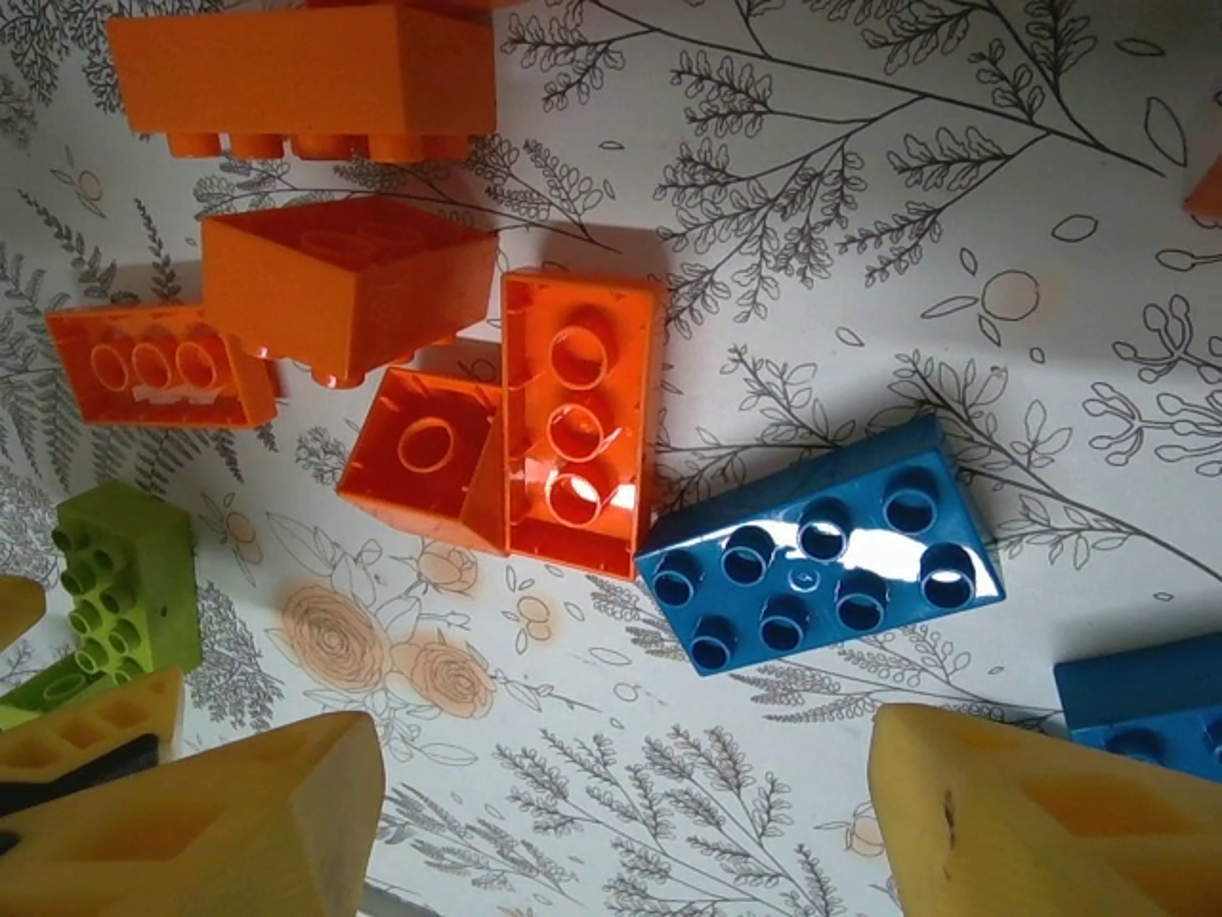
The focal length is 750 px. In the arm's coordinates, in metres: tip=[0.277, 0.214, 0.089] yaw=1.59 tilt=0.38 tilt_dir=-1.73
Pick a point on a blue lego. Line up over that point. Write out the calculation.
Blue lego: pixel (1148, 705)
Going straight down, the gripper lands at: (731, 538)
Gap right in the image ≈ 0.076 m
Gap up in the image ≈ -0.023 m
Image right, in the arm's axes = (cos(yaw), sin(yaw)) = (cos(1.59), sin(1.59)) = (-0.019, 1.000)
Image up, in the arm's axes = (-sin(yaw), cos(yaw)) = (-1.000, -0.019)
Move = gap right × image right + gap up × image up = 0.076 × (-0.019, 1.000) + (-0.023) × (-1.000, -0.019) = (0.022, 0.076) m
Target = tip + move = (0.277, 0.214) + (0.022, 0.076) = (0.299, 0.290) m
Length of the move = √(0.022² + 0.076²) = 0.079 m
Lined up already (within 0.02 m)? 0.079 ≥ 0.02, so no
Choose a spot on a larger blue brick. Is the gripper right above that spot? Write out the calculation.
Larger blue brick: pixel (854, 543)
Going straight down, the gripper lands at: (731, 538)
Gap right in the image ≈ 0.022 m
Gap up in the image ≈ 0.002 m
Image right, in the arm's axes = (cos(yaw), sin(yaw)) = (cos(1.59), sin(1.59)) = (-0.019, 1.000)
Image up, in the arm's axes = (-sin(yaw), cos(yaw)) = (-1.000, -0.019)
Move = gap right × image right + gap up × image up = 0.022 × (-0.019, 1.000) + 0.002 × (-1.000, -0.019) = (-0.002, 0.022) m
Target = tip + move = (0.277, 0.214) + (-0.002, 0.022) = (0.275, 0.236) m
Length of the move = √((-0.002)² + 0.022²) = 0.022 m
Lined up (within 0.02 m)? 0.022 ≥ 0.02, so no
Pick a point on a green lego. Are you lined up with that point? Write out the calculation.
Green lego: pixel (125, 543)
Going straight down, the gripper lands at: (731, 538)
Gap right in the image ≈ -0.178 m
Gap up in the image ≈ -0.033 m
Image right, in the arm's axes = (cos(yaw), sin(yaw)) = (cos(1.59), sin(1.59)) = (-0.019, 1.000)
Image up, in the arm's axes = (-sin(yaw), cos(yaw)) = (-1.000, -0.019)
Move = gap right × image right + gap up × image up = -0.178 × (-0.019, 1.000) + (-0.033) × (-1.000, -0.019) = (0.036, -0.177) m
Target = tip + move = (0.277, 0.214) + (0.036, -0.177) = (0.313, 0.037) m
Length of the move = √(0.036² + (-0.177)²) = 0.181 m
Lined up (within 0.02 m)? 0.181 ≥ 0.02, so no
